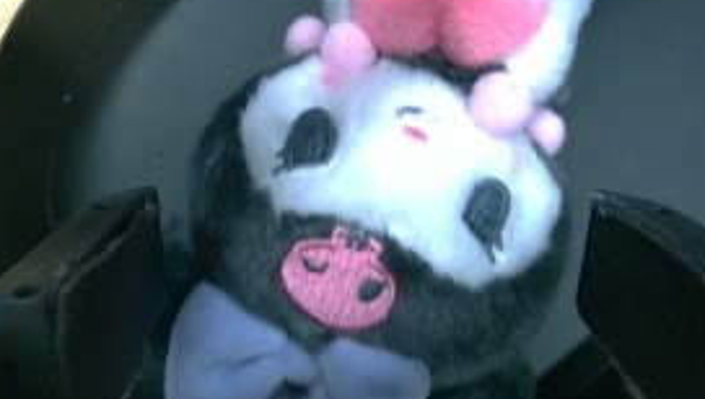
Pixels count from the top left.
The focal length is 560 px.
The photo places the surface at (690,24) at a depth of 14.3 cm.
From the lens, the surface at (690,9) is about 14.3 cm away.
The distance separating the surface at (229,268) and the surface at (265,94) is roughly 2.9 cm.
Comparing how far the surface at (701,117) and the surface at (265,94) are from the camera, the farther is the surface at (701,117).
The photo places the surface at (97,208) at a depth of 8.9 cm.
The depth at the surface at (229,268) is 9.1 cm.
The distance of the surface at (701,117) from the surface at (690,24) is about 2.3 cm.
